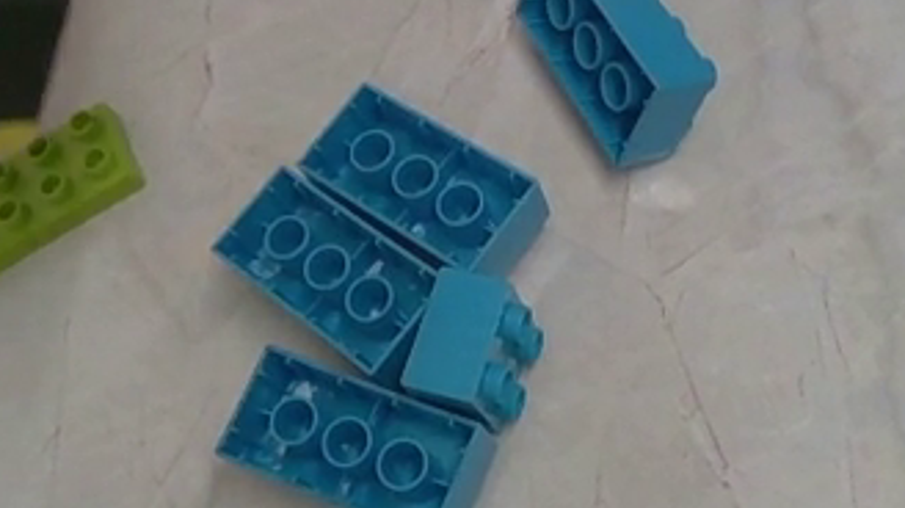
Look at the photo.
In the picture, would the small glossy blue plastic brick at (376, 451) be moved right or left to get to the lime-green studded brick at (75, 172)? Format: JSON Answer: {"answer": "left"}
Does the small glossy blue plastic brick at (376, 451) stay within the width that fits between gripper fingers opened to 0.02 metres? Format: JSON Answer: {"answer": false}
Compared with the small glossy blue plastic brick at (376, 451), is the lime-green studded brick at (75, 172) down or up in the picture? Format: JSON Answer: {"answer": "up"}
